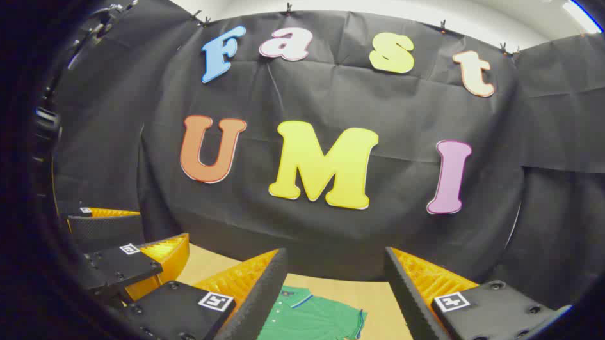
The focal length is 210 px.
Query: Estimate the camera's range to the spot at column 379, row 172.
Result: 0.683 m
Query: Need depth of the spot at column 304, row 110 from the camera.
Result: 0.757 m
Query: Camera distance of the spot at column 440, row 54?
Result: 0.659 m
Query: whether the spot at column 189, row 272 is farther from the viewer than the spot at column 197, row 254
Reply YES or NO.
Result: NO
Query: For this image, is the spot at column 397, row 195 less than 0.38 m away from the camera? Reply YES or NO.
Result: NO
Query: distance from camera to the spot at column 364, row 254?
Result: 0.690 m
